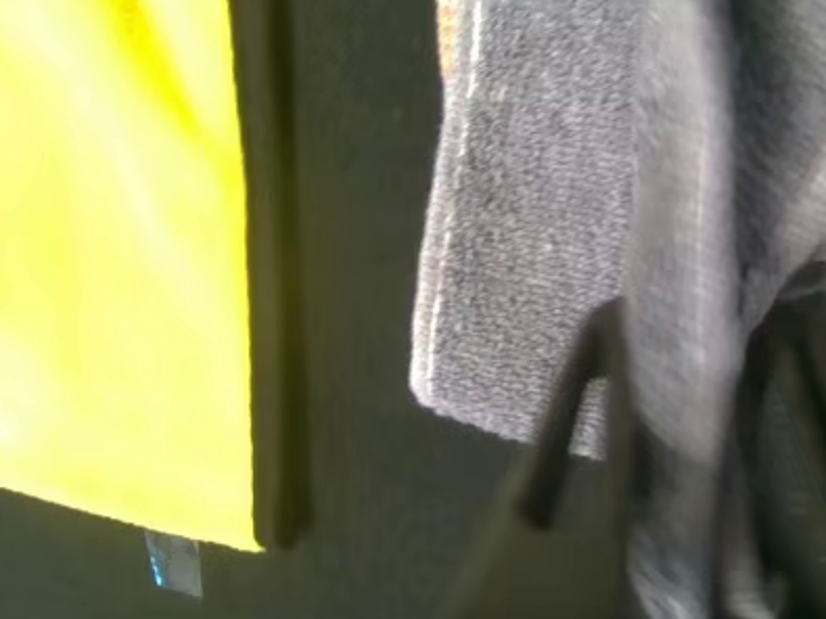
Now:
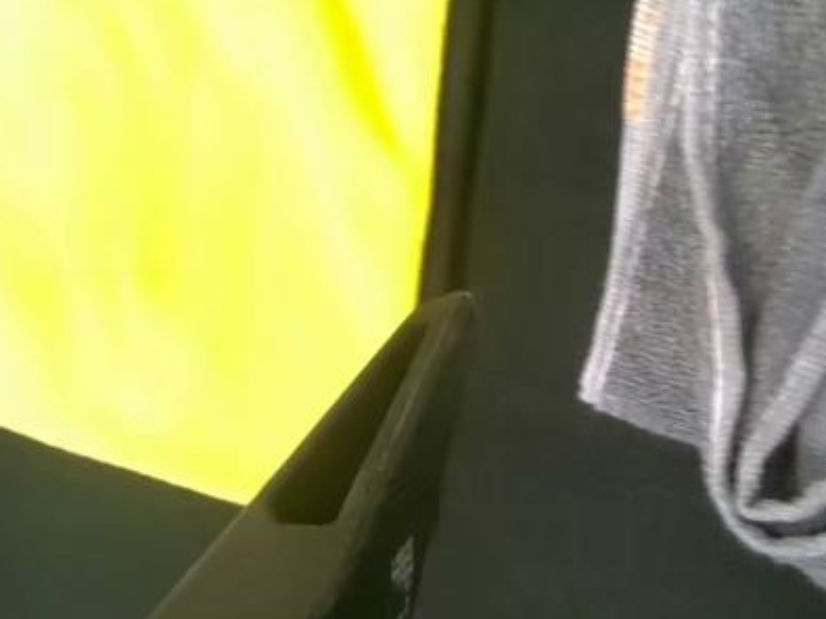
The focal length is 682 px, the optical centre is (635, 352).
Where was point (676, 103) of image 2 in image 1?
[475, 59]
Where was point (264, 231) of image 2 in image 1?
[82, 225]
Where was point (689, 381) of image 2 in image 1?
[522, 382]
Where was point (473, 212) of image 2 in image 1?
[293, 194]
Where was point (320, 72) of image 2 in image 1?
[107, 44]
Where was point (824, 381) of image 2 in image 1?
[664, 373]
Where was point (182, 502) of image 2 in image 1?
[60, 508]
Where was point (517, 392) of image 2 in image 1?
[364, 388]
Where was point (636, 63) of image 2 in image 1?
[444, 10]
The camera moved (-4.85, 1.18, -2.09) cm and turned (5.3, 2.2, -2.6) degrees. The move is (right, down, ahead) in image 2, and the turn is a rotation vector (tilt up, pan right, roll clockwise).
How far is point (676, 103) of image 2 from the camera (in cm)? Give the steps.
Same point in image 1: (475, 59)
Lens distortion: small
With the camera's turn undone = (475, 59) rotated by (-5.3, -2.2, 2.6) degrees = (465, 122)
Parallax in x = 465 - 676 = -211 px
Pixels from centre = 465 - 635 = -170 px
Depth = (focal length * move right - pixels from centre * move ahead) / parallax = (682 * (-4.85) - (-170) * (-2.09)) / (-211) = (-3307.7 - 355.3) / (-211) = -3663 / (-211) = 17.4 cm
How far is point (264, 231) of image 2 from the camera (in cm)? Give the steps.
Same point in image 1: (82, 225)
Lens distortion: small
With the camera's turn undone = (82, 225) rotated by (-5.3, -2.2, 2.6) degrees = (51, 260)
Parallax in x = 51 - 264 = -213 px
Pixels from centre = 51 - 635 = -584 px
Depth = (focal length * move right - pixels from centre * move ahead) / parallax = (682 * (-4.85) - (-584) * (-2.09)) / (-213) = (-3307.7 - 1220.56) / (-213) = -4528.26 / (-213) = 21.3 cm
